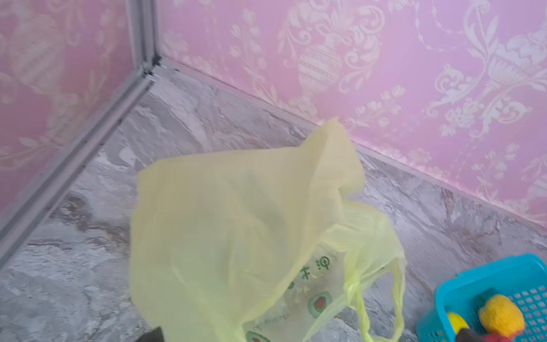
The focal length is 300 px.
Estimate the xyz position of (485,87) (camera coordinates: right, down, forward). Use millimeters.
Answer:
(368, -135, 477)

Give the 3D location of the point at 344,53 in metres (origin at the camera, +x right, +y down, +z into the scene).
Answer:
(0.127, -0.194, 0.518)

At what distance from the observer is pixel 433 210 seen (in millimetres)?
588

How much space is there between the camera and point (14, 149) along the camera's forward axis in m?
0.43

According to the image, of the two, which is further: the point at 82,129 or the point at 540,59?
the point at 82,129

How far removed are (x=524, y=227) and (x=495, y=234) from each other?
4.25 inches

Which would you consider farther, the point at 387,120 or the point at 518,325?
the point at 387,120

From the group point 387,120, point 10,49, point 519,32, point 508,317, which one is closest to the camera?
point 10,49

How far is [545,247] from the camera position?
615 mm

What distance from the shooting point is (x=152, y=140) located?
1.693 feet

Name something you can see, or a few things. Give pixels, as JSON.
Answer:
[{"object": "teal mesh basket", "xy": [484, 273]}, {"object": "plastic bag", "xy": [246, 236]}]

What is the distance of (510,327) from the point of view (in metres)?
0.43

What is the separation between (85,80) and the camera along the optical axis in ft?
1.69

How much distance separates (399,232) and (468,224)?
0.19 m

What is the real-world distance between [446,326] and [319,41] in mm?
451

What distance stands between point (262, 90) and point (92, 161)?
12.80 inches

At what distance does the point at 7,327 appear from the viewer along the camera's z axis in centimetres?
35.1

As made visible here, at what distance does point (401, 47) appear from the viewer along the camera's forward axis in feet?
1.57
